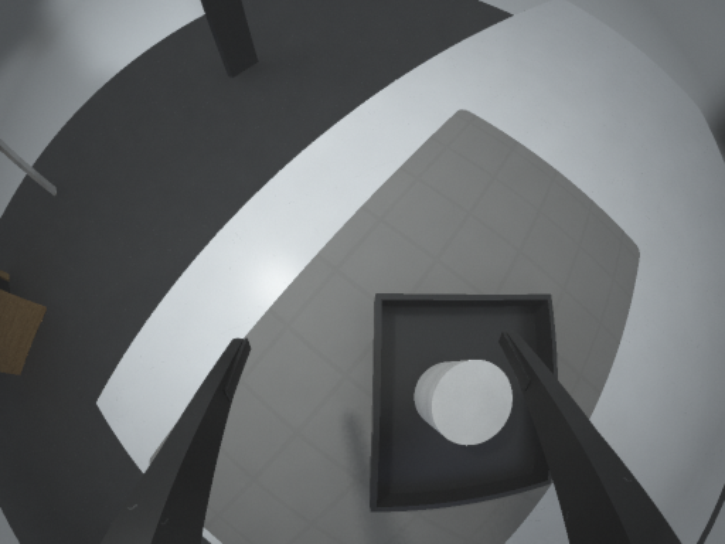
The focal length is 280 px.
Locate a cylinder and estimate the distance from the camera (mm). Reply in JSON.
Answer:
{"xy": [465, 400], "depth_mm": 127}

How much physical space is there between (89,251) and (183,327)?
6.226ft

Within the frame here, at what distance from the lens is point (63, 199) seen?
137.5 centimetres

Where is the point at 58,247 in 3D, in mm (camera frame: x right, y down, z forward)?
(-2245, -183, 1230)

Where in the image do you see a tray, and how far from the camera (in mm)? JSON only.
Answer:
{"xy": [414, 444], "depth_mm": 162}

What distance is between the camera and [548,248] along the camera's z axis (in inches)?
8.30

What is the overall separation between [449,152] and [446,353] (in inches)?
7.05

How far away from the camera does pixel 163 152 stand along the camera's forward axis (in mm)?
1434

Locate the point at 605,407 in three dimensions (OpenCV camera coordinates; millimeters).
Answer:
(212, 118, 164)

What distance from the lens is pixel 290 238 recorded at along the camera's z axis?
213mm

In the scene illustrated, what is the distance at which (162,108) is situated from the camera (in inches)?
63.40

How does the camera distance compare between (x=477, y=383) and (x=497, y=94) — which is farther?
(x=497, y=94)

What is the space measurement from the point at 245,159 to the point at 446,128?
4.637 feet

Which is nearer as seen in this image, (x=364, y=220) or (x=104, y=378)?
(x=364, y=220)

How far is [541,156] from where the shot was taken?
0.246m

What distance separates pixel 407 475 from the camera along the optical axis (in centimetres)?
15.5

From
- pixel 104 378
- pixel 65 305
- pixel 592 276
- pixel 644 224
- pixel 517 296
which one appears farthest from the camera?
pixel 65 305

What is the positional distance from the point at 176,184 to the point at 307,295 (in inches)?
63.76

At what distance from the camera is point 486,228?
0.708ft
